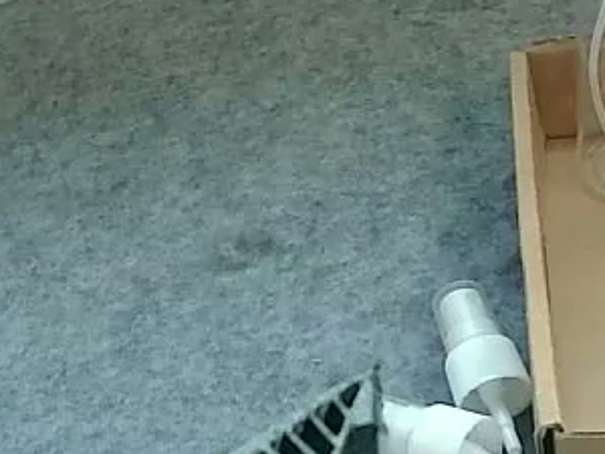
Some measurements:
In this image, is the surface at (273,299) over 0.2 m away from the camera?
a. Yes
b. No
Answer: a
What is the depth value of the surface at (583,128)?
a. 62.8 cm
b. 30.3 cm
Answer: b
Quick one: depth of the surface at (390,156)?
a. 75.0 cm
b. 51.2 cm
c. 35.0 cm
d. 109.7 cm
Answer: c
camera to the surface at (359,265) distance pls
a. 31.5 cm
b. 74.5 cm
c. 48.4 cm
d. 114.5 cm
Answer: a
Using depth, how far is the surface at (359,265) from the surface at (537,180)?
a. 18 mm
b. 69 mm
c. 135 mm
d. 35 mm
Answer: b
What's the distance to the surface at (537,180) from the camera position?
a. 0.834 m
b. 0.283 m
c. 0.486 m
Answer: b
